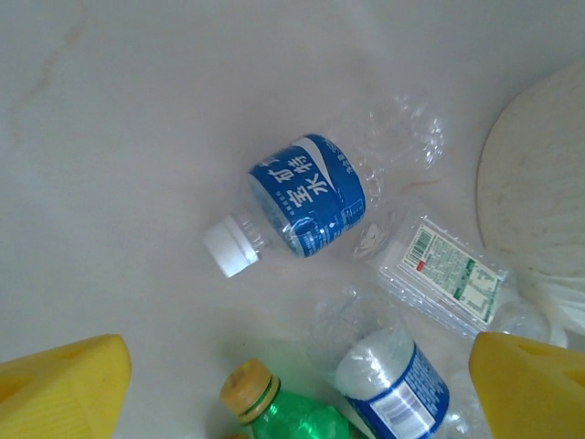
true width of the white-green label seen at [433, 258] (inches) = 1.1
the blue label seen at [309, 178] measured width (inches) = 2.2
straight-line distance the green bottle seen at [277, 413] to the blue label seen at [309, 178] (inches) = 5.1
